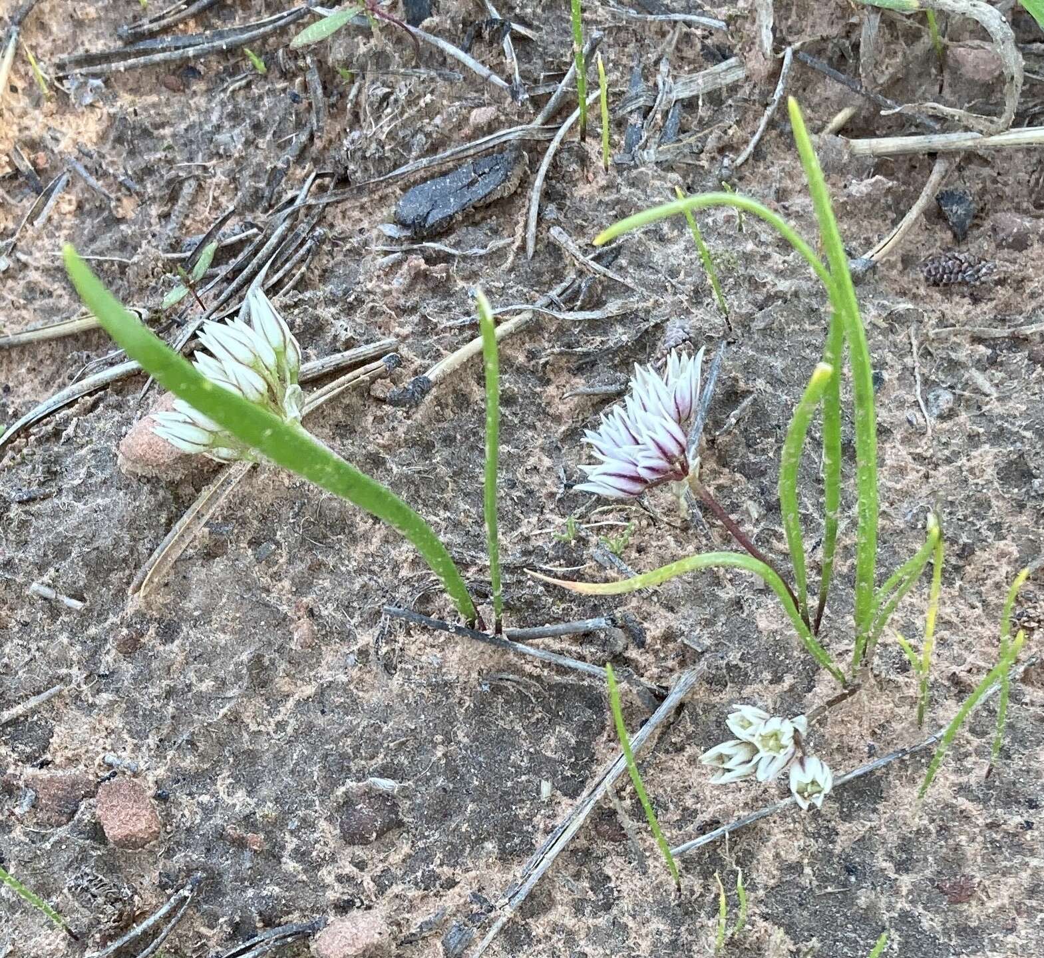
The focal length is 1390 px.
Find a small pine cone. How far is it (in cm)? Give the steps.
Position in the image: (956, 269)
Edge pixels: (921, 269), (996, 267)
Span in pixels = √((996 − 921)² + (269 − 267)²) = 75 px
Real span ≈ 1.6 cm
Depth = focal length × real span / span in pixels = 1390 × 1.6 / 75 = 29.7 cm
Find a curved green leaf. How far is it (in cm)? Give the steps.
Position in the image: (264, 429)
Edge pixels: (64, 254), (474, 608)
Span in pixels = √((474 − 64)² + (608 − 254)²) = 542 px
Real span ≈ 8.1 cm
Depth = focal length × real span / span in pixels = 1390 × 8.1 / 542 = 20.8 cm
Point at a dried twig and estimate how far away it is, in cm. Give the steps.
Position in the image: (517, 648)
Edge pixels: (383, 608), (665, 692)
Span in pixels = √((665 − 383)² + (692 − 608)²) = 294 px
Real span ≈ 5.6 cm
Depth = focal length × real span / span in pixels = 1390 × 5.6 / 294 = 26.5 cm
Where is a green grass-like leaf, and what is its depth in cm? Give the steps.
Position in the image: (858, 372)
Edge pixels: (792, 96), (867, 631)
Span in pixels = √((867 − 792)² + (631 − 96)²) = 540 px
Real span ≈ 8.7 cm
Depth = focal length × real span / span in pixels = 1390 × 8.7 / 540 = 22.4 cm
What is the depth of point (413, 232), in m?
0.316
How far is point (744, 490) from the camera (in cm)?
28.1
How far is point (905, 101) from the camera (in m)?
0.322
